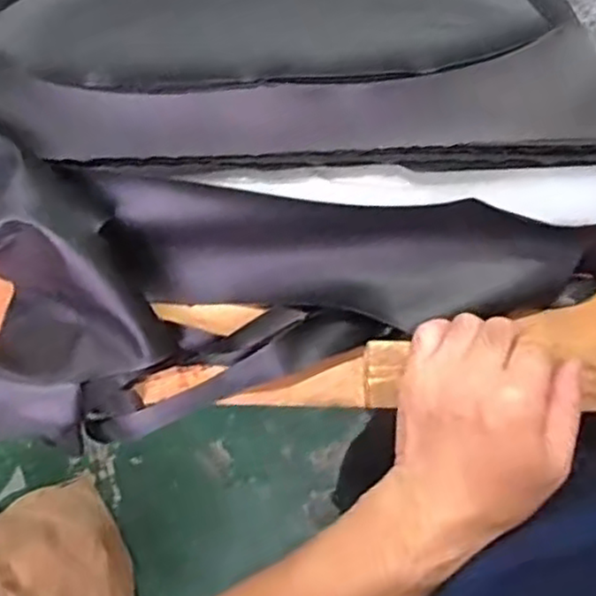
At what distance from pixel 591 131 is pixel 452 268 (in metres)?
0.118

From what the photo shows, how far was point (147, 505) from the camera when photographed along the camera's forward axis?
56.33 inches

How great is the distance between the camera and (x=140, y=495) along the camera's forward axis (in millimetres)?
1431

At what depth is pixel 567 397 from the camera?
38.8 centimetres

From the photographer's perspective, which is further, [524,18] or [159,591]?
[159,591]

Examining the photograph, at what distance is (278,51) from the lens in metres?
0.421

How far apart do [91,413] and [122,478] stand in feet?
3.427

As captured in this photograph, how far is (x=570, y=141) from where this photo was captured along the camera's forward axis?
15.97 inches

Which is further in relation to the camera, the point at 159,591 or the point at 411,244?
the point at 159,591

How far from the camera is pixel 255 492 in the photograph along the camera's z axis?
1.452m

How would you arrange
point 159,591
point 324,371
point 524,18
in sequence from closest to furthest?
point 524,18 < point 324,371 < point 159,591

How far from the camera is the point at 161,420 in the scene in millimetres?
477

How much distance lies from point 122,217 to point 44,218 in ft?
0.160

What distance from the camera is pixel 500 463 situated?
1.180 ft

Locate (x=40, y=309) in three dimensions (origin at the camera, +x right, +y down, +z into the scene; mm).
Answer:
(-169, 5, 474)

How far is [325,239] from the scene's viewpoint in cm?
44.7

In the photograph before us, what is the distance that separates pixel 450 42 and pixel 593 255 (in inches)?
6.29

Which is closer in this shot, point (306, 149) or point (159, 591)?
point (306, 149)

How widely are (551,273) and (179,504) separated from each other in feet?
3.775

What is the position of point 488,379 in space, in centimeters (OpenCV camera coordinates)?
(10.1, 4.1, 37.2)

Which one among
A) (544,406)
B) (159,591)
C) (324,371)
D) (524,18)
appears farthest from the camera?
(159,591)

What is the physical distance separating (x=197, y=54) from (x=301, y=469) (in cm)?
112.8

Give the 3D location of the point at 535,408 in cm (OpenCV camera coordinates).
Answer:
(12.3, 5.4, 36.5)
